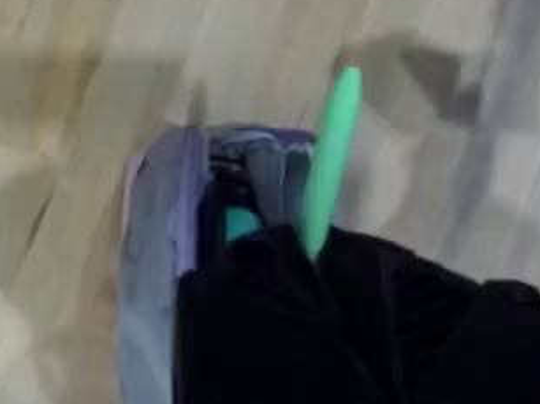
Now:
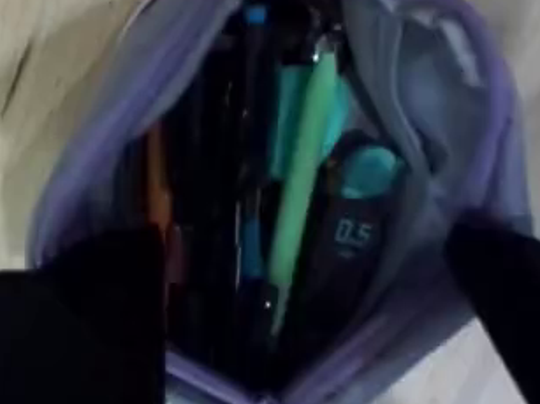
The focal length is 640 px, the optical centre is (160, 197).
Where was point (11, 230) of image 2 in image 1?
[31, 337]
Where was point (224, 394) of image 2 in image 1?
out of view
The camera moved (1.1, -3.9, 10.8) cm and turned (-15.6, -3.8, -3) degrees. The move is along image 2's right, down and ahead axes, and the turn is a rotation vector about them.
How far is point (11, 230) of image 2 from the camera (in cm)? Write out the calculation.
Match in image 1: (31, 337)
Lens distortion: small
Without the rotation = (31, 337) rotated by (15.6, 3.8, 3) degrees = (75, 154)
Disparity in y = 154 - 230 = -76 px
Pixels from centre = 154 - 197 = -43 px
Depth = (focal length × move down - pixels from centre × move ahead) / disparity = (640 × (-3.9) - (-43) × 10.8) / (-76) = (-2496 - (-464.4)) / (-76) = -2031.6 / (-76) = 26.7 cm
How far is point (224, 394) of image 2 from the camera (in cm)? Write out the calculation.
Match in image 1: out of view, so can't triangulate
Depth by eye ≈ 20.3 cm
